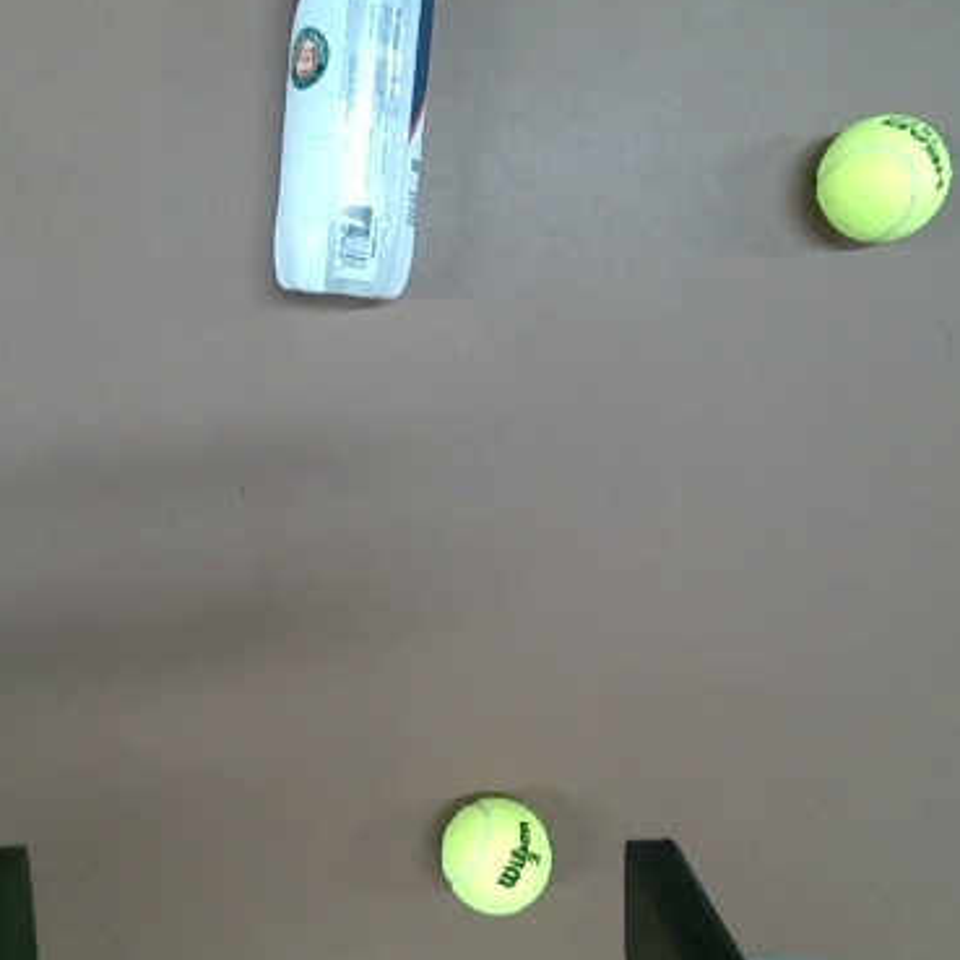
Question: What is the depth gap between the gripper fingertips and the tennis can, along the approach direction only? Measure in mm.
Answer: 372 mm.

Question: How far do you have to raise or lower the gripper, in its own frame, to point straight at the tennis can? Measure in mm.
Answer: Up: 226 mm.

